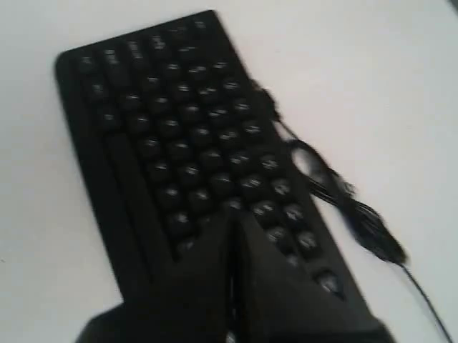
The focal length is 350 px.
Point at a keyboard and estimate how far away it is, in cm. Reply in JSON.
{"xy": [179, 144], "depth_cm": 25.2}
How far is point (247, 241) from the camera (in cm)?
9.3
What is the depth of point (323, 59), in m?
0.317
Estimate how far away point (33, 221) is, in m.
0.243
